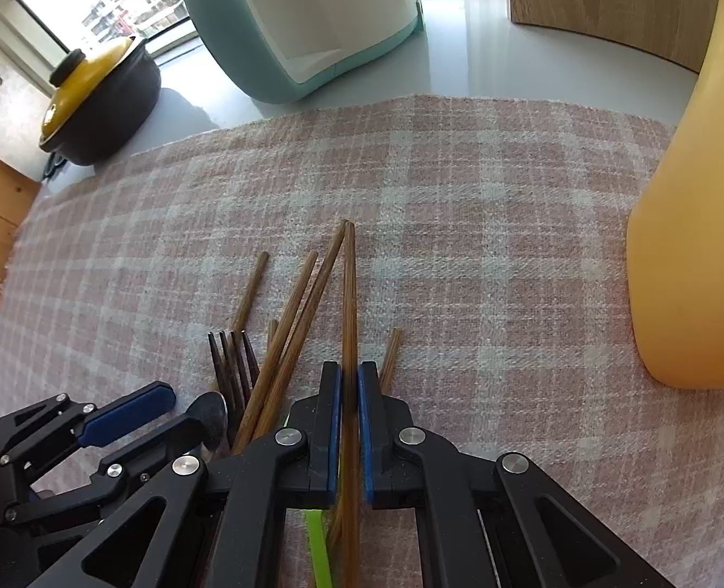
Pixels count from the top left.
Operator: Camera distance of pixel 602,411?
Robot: 4 in
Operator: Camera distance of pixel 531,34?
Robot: 7 in
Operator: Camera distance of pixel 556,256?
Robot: 5 in
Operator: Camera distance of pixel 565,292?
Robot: 5 in
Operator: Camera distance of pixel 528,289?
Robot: 5 in
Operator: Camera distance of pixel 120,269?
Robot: 8 in
